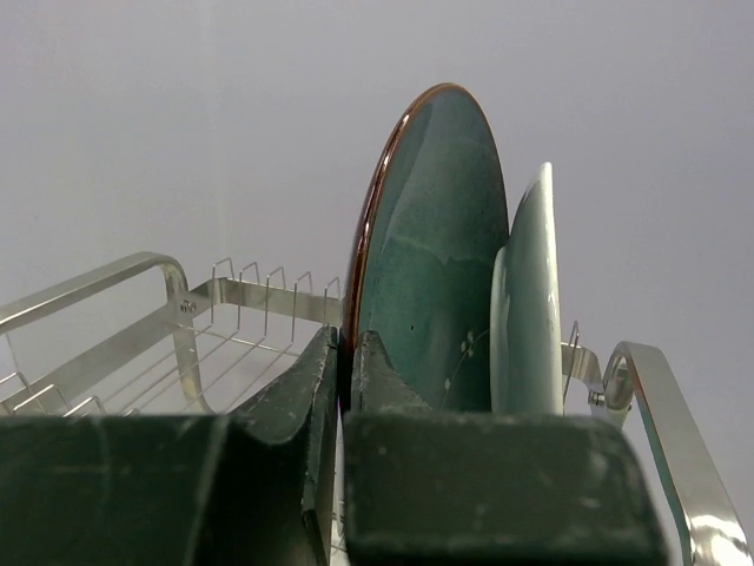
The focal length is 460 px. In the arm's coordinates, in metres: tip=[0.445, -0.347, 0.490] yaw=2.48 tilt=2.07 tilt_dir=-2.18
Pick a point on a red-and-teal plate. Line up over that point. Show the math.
Red-and-teal plate: at (430, 236)
Where the gripper would land: (351, 339)
Error right in the image ≈ 0.030 m
Error up in the image ≈ 0.055 m
Image right, in the arm's axes = (cos(yaw), sin(yaw)) = (cos(2.48), sin(2.48)) = (-0.789, 0.614)
Image up, in the arm's axes = (-sin(yaw), cos(yaw)) = (-0.614, -0.789)
Move = error right × image right + error up × image up = 0.030 × (-0.789, 0.614) + 0.055 × (-0.614, -0.789) = (-0.057, -0.025) m
Target = tip + move = (0.445, -0.347) + (-0.057, -0.025) = (0.388, -0.372) m
Length of the move = √((-0.057)² + (-0.025)²) = 0.062 m
Lined up before the move (within 0.02 m)? 0.062 ≥ 0.02, so no
